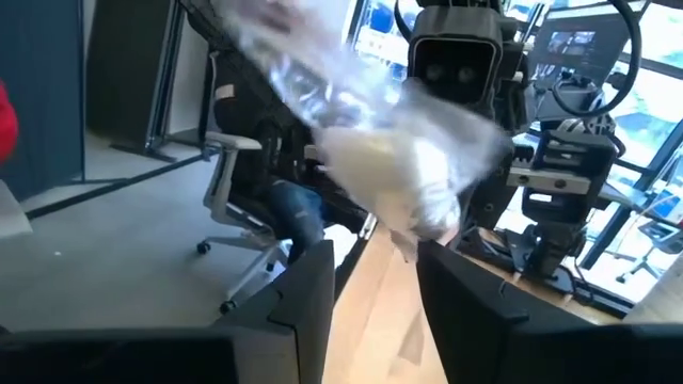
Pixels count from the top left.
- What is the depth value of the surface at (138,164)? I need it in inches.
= 88.8
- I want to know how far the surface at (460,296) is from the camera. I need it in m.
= 0.074
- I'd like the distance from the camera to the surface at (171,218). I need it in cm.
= 186.3
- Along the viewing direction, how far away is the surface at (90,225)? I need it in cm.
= 162.7
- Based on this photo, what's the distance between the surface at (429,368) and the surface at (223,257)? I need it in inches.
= 57.9
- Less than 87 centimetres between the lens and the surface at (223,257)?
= No.
